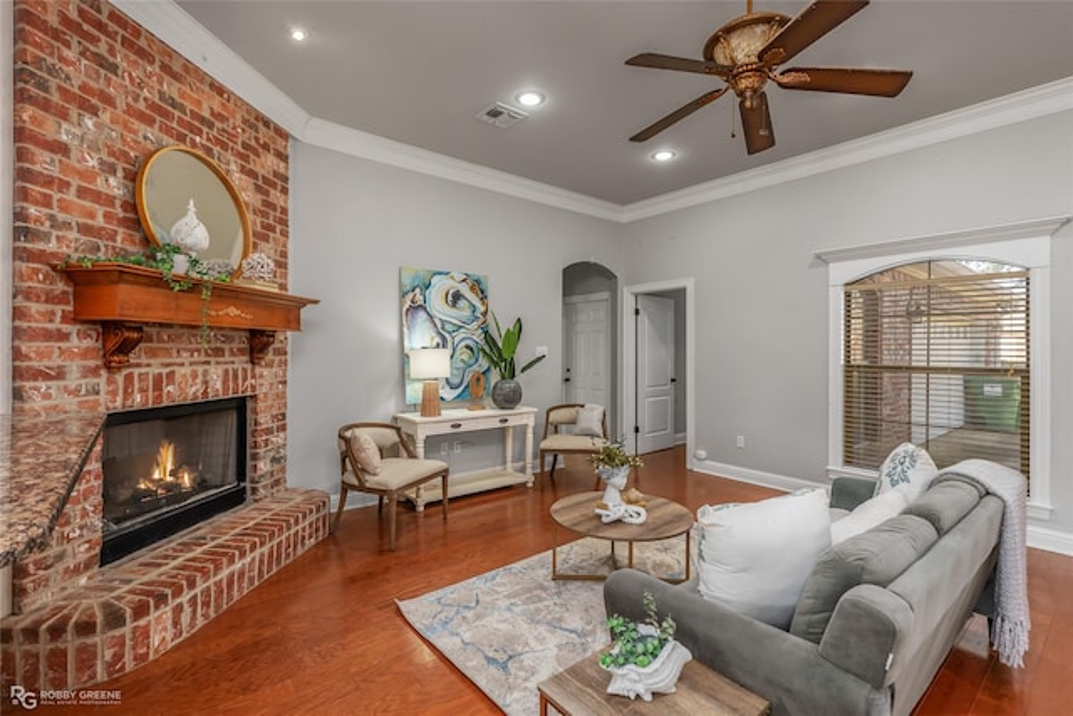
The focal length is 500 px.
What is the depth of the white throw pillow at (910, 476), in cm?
227.1
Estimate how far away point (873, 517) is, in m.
1.773
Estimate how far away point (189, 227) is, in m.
2.496
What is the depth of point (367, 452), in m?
3.289
